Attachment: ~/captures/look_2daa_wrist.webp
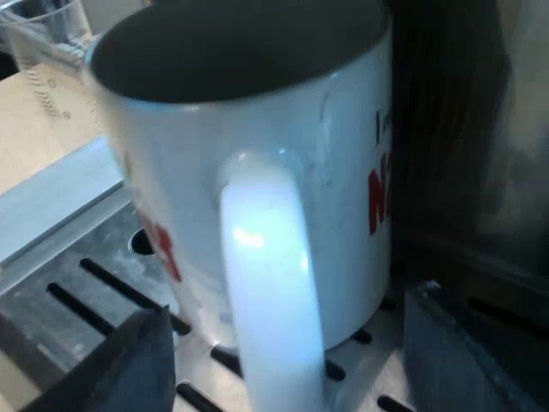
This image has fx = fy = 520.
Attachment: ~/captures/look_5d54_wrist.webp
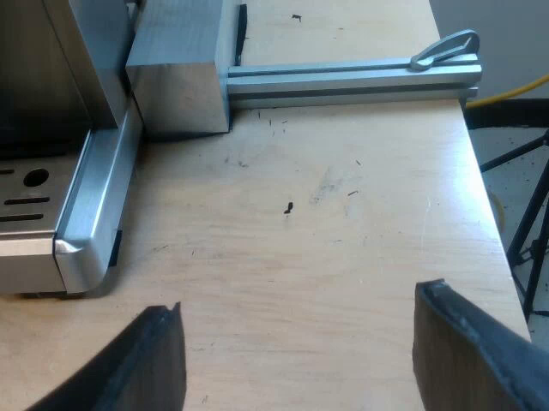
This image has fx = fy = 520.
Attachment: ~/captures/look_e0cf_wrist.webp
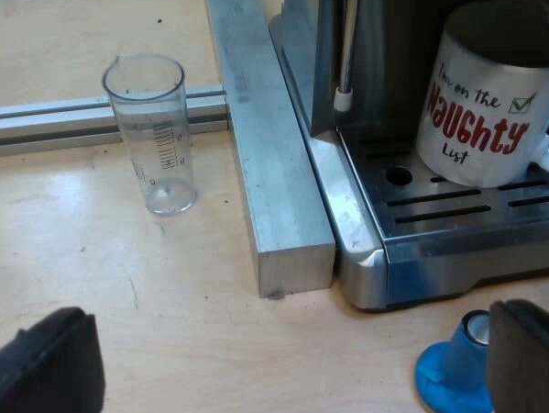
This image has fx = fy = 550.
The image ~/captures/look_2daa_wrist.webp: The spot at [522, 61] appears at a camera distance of 140 millimeters.
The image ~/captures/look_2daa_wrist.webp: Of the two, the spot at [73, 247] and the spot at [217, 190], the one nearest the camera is the spot at [217, 190].
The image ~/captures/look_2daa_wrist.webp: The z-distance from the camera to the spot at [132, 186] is 138 millimeters.
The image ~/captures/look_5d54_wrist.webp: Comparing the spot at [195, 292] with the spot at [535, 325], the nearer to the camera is the spot at [195, 292].
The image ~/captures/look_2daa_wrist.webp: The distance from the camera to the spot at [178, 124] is 111 millimeters.
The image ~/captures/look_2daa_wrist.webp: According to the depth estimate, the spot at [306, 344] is 99 millimeters from the camera.
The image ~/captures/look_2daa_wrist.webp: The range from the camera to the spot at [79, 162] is 286 millimeters.
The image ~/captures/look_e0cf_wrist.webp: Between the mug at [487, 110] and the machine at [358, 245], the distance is 111 millimeters.
